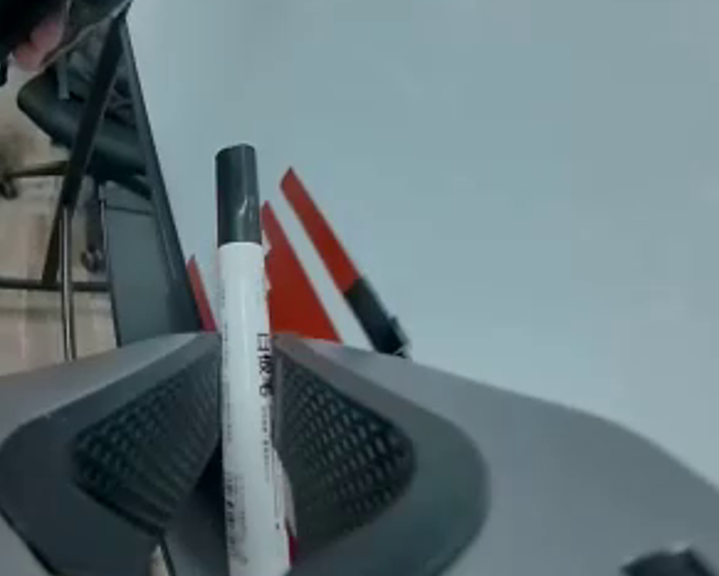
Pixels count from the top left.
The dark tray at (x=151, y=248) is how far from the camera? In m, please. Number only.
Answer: 0.219
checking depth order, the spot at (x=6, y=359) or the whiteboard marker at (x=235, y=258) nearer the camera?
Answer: whiteboard marker at (x=235, y=258)
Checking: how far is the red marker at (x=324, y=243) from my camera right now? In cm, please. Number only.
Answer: 14.0
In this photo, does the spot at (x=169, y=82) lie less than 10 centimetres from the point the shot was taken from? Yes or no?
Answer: No.
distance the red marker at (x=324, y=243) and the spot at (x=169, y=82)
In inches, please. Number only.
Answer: 8.6
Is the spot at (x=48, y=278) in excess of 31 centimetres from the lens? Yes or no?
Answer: Yes.
